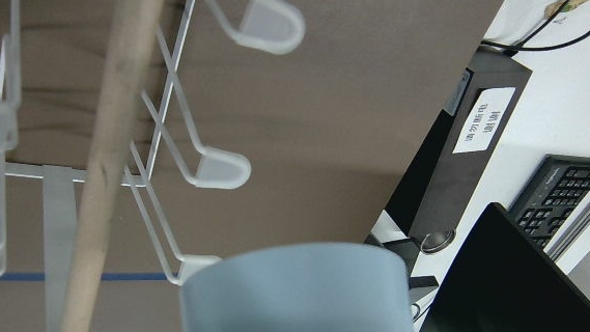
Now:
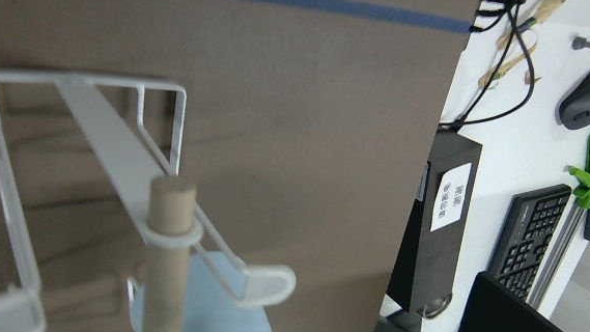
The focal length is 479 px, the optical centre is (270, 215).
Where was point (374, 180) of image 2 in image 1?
[411, 59]
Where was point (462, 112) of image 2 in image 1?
[520, 39]
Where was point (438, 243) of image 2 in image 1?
[456, 169]
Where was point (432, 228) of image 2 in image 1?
[455, 150]
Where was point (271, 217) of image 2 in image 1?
[292, 63]
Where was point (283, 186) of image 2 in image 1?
[313, 29]
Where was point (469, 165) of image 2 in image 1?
[512, 90]
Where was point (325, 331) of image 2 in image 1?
[318, 218]
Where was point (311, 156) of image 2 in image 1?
[351, 3]
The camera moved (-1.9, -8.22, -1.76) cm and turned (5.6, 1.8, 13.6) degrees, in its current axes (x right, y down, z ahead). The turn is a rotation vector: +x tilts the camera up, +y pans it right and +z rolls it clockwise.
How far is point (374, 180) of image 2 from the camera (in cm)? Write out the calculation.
Match in image 1: (411, 59)
Lens distortion: small
With the camera's turn undone = (411, 59) rotated by (-5.6, -1.8, -13.6) degrees = (357, 84)
Disparity in y = 84 - 180 = -96 px
Pixels from centre = 84 - 215 = -131 px
Depth = (focal length · move down - pixels from centre · move ahead) / disparity = (479 · (-8.22) - (-131) · (-1.76)) / (-96) = (-3937.38 - 230.56) / (-96) = -4167.94 / (-96) = 43.4 cm
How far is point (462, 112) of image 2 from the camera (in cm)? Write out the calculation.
Match in image 1: (520, 39)
Lens distortion: small
With the camera's turn undone = (520, 39) rotated by (-5.6, -1.8, -13.6) degrees = (453, 43)
Disparity in y = 43 - 112 = -69 px
Pixels from centre = 43 - 215 = -172 px
Depth = (focal length · move down - pixels from centre · move ahead) / disparity = (479 · (-8.22) - (-172) · (-1.76)) / (-69) = (-3937.38 - 302.72) / (-69) = -4240.1 / (-69) = 61.5 cm
